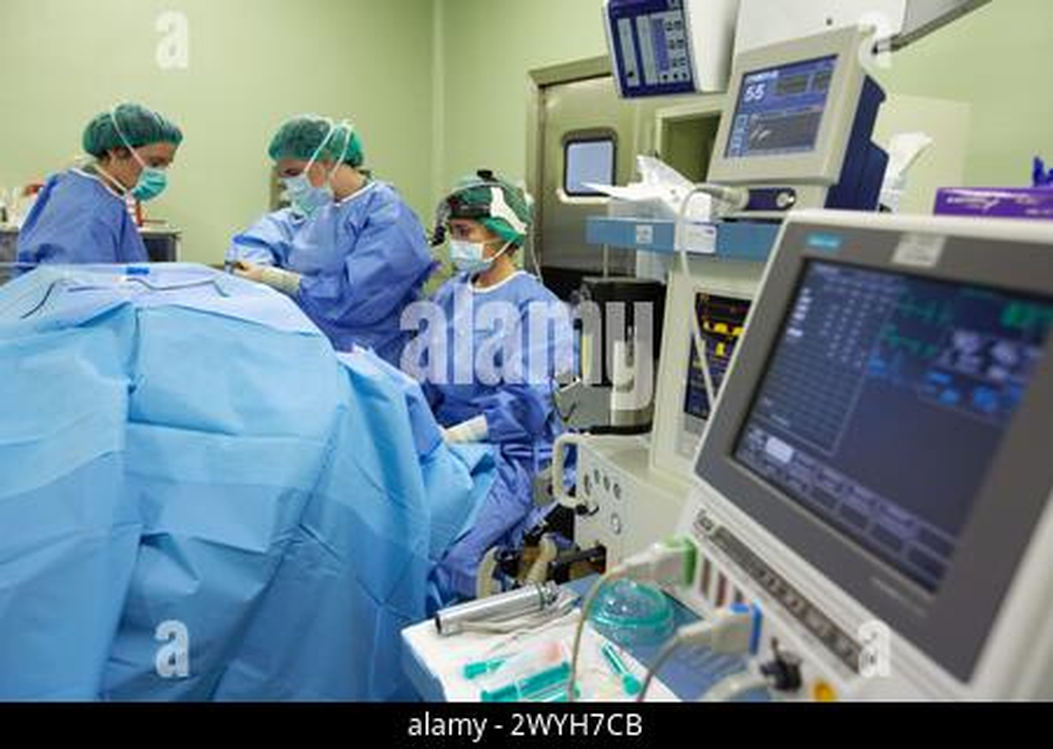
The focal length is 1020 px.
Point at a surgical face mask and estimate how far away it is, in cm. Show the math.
Location: (305, 186)
Edge pixels: (300, 211), (345, 122)
Apparent span = √((345 - 300)² + (211 - 122)²) = 100 px
Actual span ≈ 29.5 cm
Depth = focal length × actual span / apparent span = 1020 × 29.5 / 100 = 300.9 cm
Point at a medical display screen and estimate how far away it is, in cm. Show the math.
Location: (717, 345)
Edge pixels: (696, 417), (728, 298)
Apparent span = √((728 - 696)² + (417 - 298)²) = 123 px
Actual span ≈ 19.2 cm
Depth = focal length × actual span / apparent span = 1020 × 19.2 / 123 = 159.2 cm
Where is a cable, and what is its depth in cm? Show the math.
Location: (693, 303)
Edge pixels: (684, 197), (710, 408)
Apparent span = √((710 - 684)² + (408 - 197)²) = 213 px
Actual span ≈ 32.3 cm
Depth = focal length × actual span / apparent span = 1020 × 32.3 / 213 = 154.7 cm
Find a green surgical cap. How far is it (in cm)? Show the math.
Location: (129, 127)
Edge pixels: (85, 134), (176, 127)
Apparent span = √((176 - 85)² + (134 - 127)²) = 91 px
Actual span ≈ 25.3 cm
Depth = focal length × actual span / apparent span = 1020 × 25.3 / 91 = 283.6 cm
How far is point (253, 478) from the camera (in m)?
1.68
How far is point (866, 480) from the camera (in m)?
1.17
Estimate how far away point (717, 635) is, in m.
1.22
